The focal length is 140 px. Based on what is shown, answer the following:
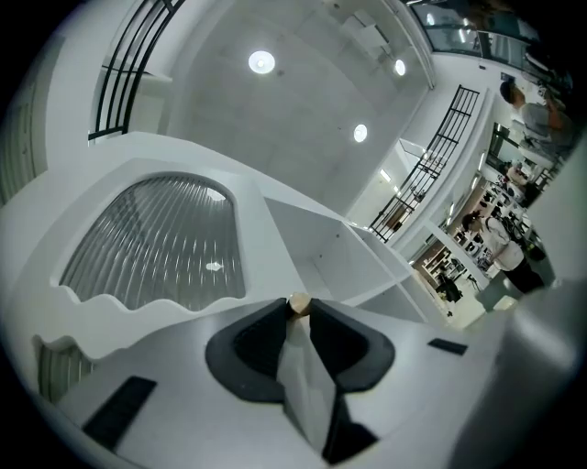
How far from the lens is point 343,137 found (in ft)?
14.142

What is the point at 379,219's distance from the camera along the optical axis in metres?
4.812

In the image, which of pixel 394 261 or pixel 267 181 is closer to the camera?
pixel 394 261

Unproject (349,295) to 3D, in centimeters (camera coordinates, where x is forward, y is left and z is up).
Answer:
(48.7, -20.9, -24.3)

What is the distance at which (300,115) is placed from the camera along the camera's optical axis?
358.3 cm

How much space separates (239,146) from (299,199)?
3.706 meters

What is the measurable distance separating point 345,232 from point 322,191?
5.540 m

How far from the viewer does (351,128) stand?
411.1 cm

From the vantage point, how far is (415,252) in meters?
6.368

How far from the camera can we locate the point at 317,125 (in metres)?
3.910

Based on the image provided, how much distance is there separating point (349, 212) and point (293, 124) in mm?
4539

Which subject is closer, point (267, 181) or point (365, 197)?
point (267, 181)

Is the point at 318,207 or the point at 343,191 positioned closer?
the point at 318,207

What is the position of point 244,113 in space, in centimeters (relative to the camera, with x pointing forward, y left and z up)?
(309.7, 145.9, 342.2)

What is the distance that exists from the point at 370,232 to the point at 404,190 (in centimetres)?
522.0

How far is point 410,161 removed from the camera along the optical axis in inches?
204.71

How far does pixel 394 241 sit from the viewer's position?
3747 millimetres

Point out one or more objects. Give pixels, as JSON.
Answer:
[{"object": "ribbed-glass cabinet door", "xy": [157, 239]}]
